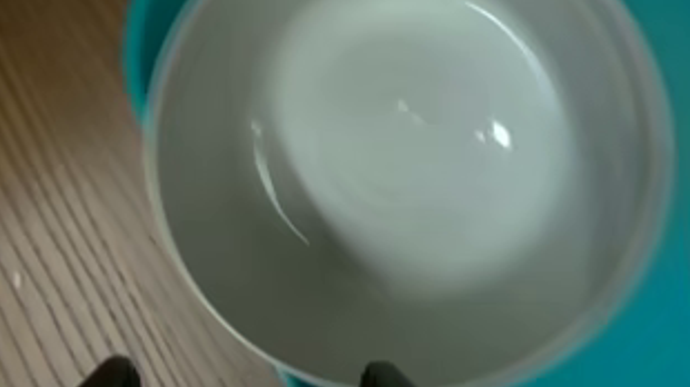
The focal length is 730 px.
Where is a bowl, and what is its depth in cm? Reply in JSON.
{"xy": [412, 123], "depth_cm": 21.1}
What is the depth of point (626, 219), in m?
0.169
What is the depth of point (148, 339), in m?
0.241
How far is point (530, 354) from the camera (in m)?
0.164
